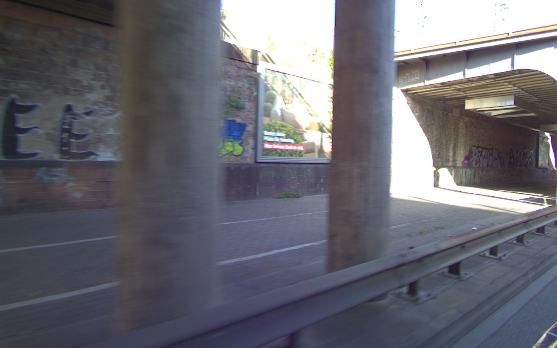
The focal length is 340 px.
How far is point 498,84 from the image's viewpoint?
46.9ft

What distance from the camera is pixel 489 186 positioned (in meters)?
18.0

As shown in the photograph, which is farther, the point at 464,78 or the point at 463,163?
the point at 463,163

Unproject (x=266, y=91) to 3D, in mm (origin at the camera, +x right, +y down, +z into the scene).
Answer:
(-373, -2379, 10129)

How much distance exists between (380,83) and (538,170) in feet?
110

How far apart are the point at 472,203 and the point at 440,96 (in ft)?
26.4

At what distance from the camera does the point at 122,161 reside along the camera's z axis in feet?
25.3

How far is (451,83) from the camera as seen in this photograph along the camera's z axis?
13729 mm

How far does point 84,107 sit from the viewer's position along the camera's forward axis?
23.7 ft

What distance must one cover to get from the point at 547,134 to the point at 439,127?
20850 millimetres

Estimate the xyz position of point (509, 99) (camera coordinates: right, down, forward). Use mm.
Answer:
(9827, -3055, 14216)

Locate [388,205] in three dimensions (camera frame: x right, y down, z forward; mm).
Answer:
(3096, 858, 9518)

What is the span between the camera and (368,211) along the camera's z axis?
8.46 m

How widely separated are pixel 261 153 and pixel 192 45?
26.8 ft

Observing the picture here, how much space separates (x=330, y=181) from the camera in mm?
3443

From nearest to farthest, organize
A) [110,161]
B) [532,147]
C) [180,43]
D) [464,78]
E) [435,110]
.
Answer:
[180,43]
[110,161]
[464,78]
[435,110]
[532,147]

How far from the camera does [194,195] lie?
8790 mm

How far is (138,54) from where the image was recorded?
1881mm

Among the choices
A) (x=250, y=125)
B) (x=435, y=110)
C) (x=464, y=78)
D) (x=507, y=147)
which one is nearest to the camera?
(x=250, y=125)

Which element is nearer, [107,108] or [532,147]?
[107,108]

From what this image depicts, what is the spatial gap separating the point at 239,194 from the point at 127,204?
9.78 ft

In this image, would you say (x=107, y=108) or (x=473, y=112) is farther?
(x=473, y=112)

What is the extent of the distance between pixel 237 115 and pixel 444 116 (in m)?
12.9
